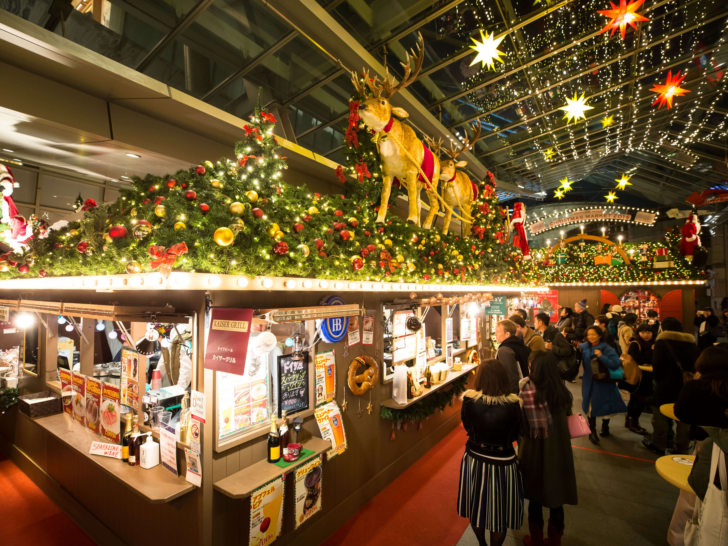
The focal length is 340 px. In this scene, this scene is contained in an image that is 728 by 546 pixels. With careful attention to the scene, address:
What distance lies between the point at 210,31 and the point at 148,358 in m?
4.66

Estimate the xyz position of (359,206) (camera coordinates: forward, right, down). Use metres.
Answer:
(3.51, -0.05, -0.69)

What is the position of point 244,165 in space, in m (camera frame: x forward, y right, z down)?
(2.37, -0.84, -0.76)

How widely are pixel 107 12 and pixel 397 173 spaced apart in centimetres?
444

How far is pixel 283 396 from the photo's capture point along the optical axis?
3.05 m

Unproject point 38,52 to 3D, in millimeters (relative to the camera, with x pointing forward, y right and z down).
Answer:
(2769, -2726, -1844)

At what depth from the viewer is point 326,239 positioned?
9.06 ft

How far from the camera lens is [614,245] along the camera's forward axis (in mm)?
13515

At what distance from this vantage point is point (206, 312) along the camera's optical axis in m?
2.42

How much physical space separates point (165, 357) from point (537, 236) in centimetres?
2295

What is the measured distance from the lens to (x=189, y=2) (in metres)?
4.25

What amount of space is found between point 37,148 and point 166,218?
3.10 metres

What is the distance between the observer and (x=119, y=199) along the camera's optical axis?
2.46m

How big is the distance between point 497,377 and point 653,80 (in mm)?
9339

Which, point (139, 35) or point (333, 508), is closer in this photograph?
point (333, 508)

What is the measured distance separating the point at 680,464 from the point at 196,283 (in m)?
3.95

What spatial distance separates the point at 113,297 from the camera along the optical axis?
11.1ft

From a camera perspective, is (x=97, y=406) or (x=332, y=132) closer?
(x=97, y=406)

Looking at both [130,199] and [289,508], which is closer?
[130,199]

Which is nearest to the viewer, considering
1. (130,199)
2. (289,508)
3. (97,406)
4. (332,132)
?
(130,199)

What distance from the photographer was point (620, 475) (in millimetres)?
4600

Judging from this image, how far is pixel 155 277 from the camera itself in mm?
1858

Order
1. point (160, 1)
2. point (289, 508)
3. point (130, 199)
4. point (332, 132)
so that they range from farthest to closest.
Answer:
point (332, 132)
point (160, 1)
point (289, 508)
point (130, 199)
